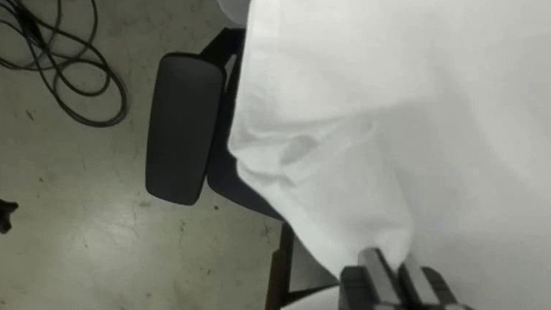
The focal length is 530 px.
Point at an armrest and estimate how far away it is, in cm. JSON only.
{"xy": [191, 77], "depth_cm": 74.9}
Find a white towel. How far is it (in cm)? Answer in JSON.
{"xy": [421, 141], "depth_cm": 19.0}
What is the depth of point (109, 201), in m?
1.770
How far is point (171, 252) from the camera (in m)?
1.840
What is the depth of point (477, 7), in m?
0.203
